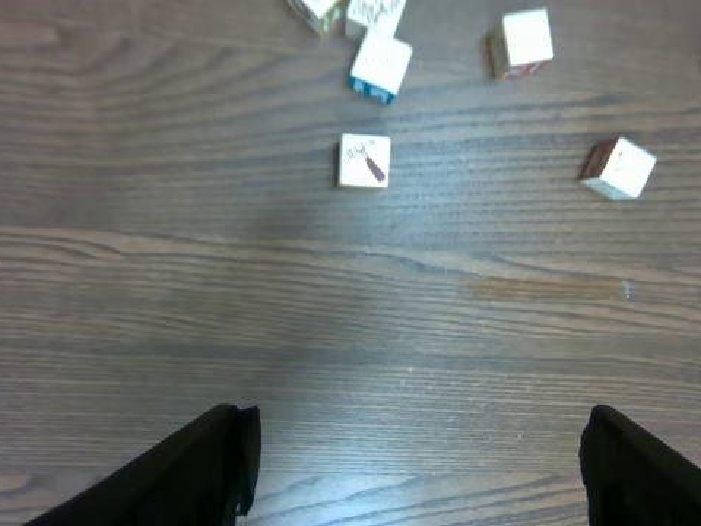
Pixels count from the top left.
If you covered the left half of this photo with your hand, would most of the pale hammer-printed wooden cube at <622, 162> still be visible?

yes

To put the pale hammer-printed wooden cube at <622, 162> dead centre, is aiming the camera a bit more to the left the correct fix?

no

